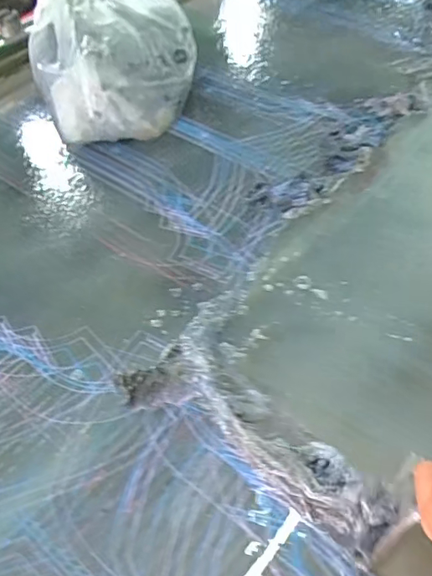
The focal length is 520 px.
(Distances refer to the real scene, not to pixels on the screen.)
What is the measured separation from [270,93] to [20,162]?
35.4 centimetres

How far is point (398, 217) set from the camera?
1.905 feet

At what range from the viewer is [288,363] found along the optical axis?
0.466m

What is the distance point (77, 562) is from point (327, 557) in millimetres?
181

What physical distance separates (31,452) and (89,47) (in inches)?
19.59

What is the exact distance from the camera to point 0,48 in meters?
0.918

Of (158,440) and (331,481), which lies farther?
(158,440)

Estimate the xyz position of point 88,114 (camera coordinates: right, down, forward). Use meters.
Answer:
(-0.158, -0.215, 0.694)

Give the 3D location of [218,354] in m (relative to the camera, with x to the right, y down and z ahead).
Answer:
(0.003, 0.061, 0.477)

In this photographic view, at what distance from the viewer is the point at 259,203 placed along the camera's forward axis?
605 millimetres

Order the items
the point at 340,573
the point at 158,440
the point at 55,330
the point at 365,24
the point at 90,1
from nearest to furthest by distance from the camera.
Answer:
the point at 340,573, the point at 158,440, the point at 55,330, the point at 90,1, the point at 365,24

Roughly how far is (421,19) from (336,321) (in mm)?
639

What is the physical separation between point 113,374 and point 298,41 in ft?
2.086

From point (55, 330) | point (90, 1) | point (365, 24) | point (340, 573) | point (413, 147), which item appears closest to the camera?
point (340, 573)

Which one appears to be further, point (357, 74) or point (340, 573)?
point (357, 74)

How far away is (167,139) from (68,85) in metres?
0.132

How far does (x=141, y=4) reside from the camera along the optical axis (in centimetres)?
72.0

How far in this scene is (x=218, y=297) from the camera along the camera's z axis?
523 mm

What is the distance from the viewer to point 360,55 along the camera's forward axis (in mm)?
812

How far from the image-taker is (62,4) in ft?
2.343

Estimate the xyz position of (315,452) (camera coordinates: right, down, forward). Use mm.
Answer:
(78, 129, 396)

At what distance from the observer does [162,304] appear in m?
0.530
